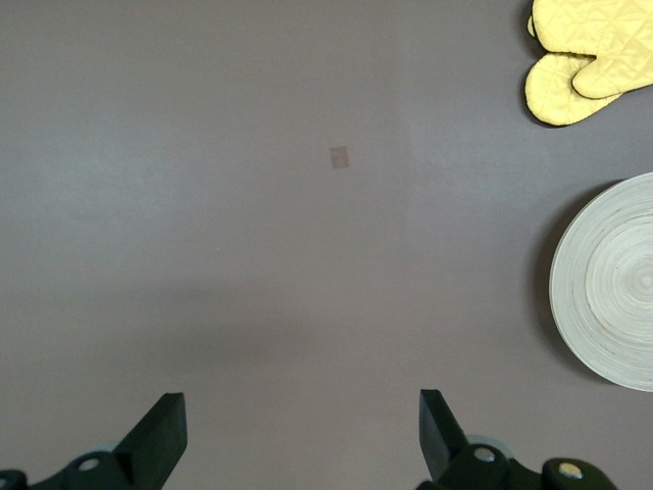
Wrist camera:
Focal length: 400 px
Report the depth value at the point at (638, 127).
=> 54.3 cm
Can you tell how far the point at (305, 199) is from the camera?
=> 56.9 cm
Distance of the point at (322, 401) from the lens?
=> 59.2 cm
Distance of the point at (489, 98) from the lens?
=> 54.9 cm
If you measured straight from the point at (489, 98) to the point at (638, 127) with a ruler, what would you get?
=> 20.9 cm
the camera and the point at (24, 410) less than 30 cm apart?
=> No
